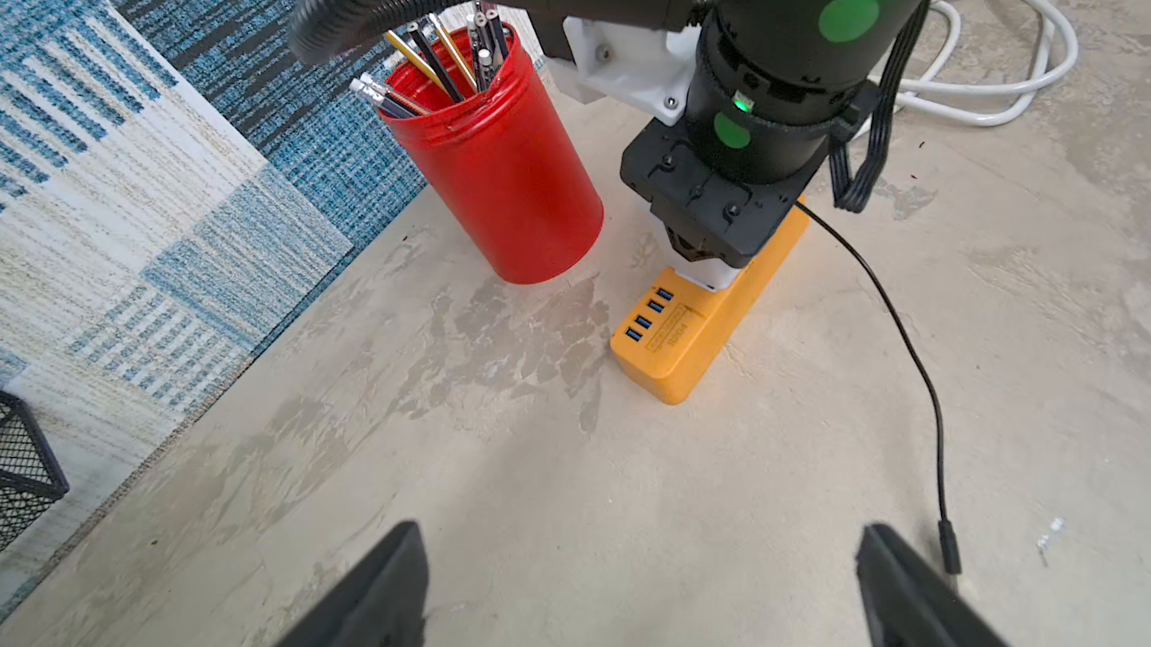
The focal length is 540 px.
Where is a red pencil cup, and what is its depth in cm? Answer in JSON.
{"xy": [495, 153], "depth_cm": 34.4}
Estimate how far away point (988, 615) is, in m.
0.21
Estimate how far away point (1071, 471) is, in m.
0.24
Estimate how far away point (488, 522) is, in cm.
30.9
